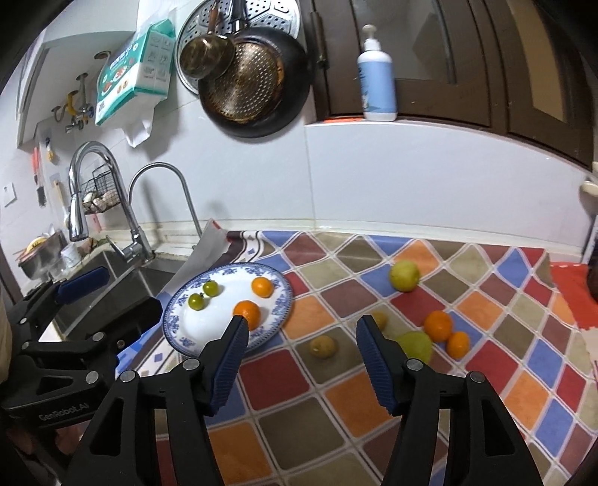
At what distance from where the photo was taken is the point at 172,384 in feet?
0.198

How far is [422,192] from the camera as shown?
13.93 inches

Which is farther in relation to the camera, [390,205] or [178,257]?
[178,257]

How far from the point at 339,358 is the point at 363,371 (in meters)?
0.034

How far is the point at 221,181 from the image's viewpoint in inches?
18.29

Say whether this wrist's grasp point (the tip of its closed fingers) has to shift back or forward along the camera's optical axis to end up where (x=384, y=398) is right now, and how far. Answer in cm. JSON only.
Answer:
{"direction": "back", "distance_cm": 6.1}

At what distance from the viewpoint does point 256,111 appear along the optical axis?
0.324 m

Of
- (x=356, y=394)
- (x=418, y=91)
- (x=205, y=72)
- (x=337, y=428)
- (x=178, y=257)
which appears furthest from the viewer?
(x=178, y=257)

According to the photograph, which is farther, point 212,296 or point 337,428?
point 212,296

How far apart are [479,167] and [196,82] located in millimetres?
566

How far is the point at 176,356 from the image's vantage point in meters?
0.269

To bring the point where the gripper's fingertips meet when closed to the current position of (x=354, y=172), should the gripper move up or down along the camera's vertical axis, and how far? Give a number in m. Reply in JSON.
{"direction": "up", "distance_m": 0.185}

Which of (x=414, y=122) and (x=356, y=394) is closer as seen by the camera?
(x=356, y=394)

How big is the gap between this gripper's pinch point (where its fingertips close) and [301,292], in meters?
0.234

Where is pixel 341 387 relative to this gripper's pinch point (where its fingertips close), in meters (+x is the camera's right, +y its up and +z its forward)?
(0.041, -0.104, 0.092)

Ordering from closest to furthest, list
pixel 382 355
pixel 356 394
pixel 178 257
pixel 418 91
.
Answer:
pixel 382 355 → pixel 356 394 → pixel 418 91 → pixel 178 257

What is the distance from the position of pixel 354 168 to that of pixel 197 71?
0.322 meters

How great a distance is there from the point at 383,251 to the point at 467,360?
240mm

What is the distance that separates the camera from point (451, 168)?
31.1 cm

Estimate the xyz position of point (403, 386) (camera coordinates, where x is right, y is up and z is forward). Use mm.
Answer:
(35, -45, 66)

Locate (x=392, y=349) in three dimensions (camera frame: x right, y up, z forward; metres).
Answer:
(0.037, -0.037, 0.084)

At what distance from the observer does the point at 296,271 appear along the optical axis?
0.413 meters

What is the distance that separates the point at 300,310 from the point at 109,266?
707 mm

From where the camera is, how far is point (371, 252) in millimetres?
405

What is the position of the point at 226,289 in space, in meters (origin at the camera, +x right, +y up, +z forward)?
(-0.133, -0.055, 0.388)

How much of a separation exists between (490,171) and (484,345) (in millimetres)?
288

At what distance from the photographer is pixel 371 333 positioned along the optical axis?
96mm
